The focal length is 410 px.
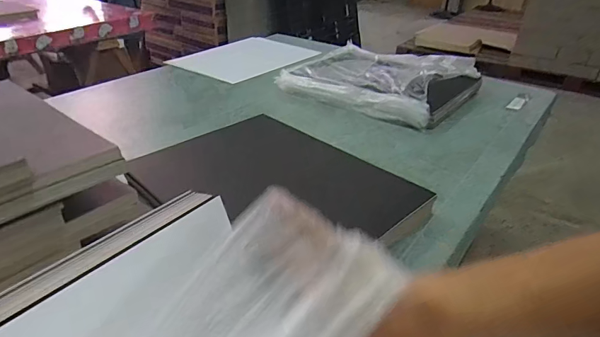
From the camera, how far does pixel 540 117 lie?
48.59 inches

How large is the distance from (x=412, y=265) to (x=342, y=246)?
1.514ft

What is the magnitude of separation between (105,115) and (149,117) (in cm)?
13.8

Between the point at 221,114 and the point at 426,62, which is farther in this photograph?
the point at 426,62

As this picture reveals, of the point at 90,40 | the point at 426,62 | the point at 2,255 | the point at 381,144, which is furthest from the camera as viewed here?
the point at 90,40

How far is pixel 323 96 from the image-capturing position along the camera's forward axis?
4.166ft

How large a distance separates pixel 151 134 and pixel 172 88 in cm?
37.7

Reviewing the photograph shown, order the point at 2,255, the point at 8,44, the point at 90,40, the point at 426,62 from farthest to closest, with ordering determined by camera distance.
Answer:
the point at 90,40, the point at 8,44, the point at 426,62, the point at 2,255

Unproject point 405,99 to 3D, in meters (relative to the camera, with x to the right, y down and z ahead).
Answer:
(0.293, -0.193, 1.148)

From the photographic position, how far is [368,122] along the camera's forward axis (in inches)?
45.11

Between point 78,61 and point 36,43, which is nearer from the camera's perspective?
point 36,43

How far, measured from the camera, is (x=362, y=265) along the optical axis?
0.24 metres

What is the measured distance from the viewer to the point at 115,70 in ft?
7.91

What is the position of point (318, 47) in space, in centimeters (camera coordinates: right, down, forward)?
(8.5, -54.4, 185.3)

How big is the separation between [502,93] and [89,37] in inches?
82.43

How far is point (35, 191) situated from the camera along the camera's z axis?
0.48 m

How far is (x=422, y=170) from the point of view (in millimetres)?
944

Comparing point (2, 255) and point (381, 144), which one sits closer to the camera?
point (2, 255)

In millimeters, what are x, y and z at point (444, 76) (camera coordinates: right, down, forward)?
(434, -275, 1234)

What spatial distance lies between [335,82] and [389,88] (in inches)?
7.30

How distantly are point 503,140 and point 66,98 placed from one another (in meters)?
1.28

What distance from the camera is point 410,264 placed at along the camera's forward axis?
67.3 centimetres

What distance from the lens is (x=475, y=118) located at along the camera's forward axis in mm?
1162
